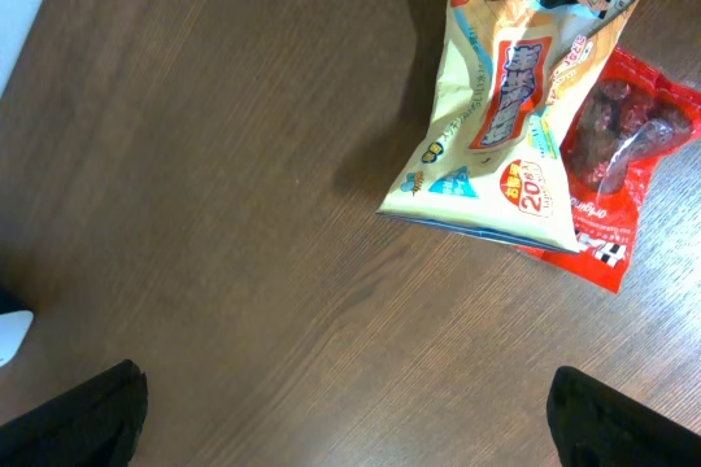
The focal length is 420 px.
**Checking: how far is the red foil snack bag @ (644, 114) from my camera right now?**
Around 281 millimetres.

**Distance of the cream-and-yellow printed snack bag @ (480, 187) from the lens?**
Around 273 millimetres.

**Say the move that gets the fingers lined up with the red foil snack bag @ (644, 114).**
200 millimetres right / 26 millimetres up.

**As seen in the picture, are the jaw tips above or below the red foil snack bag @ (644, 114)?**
Below.

